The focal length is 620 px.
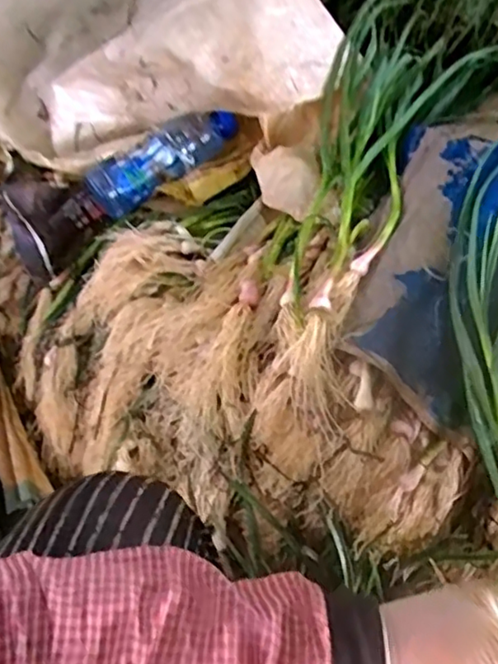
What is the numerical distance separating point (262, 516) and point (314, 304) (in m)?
0.24

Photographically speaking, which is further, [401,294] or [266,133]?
[266,133]

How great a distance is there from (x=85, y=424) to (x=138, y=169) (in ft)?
1.09

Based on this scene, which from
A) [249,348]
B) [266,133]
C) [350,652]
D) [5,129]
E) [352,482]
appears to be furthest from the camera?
[5,129]

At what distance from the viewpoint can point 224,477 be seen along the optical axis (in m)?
0.66

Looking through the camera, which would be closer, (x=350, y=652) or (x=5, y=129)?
(x=350, y=652)

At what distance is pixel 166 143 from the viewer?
81.6 centimetres

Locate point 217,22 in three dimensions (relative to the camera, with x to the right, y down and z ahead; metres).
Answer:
(-0.037, -0.360, 0.709)

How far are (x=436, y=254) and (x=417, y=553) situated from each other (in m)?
0.26

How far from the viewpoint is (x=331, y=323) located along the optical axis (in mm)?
537

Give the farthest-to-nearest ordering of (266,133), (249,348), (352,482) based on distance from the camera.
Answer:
(266,133) → (249,348) → (352,482)

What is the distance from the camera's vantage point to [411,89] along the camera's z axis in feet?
2.52

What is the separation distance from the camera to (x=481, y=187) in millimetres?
587

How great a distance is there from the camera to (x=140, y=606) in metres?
0.33

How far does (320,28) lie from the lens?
73.3cm

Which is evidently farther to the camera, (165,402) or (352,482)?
(165,402)

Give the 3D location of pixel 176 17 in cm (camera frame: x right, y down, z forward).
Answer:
(-8.5, -36.7, 71.1)

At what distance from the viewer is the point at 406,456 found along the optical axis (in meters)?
0.51

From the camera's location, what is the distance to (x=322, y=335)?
533 mm

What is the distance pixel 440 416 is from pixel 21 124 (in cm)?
71.3

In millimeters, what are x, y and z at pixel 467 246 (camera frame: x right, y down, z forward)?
(195, -76, 548)

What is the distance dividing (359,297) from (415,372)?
83mm

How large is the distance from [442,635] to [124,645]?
0.517 feet
